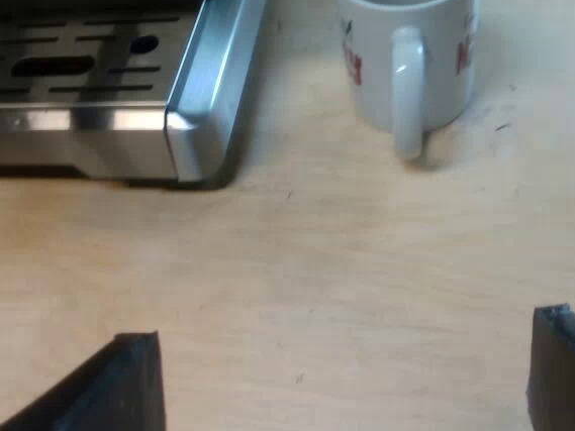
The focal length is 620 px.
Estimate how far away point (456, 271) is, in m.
0.332
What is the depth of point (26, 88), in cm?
37.5
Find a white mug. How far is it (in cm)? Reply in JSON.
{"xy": [409, 22], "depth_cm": 32.1}
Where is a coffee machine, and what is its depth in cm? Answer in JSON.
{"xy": [124, 65], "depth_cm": 37.7}
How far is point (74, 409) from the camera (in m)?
0.078
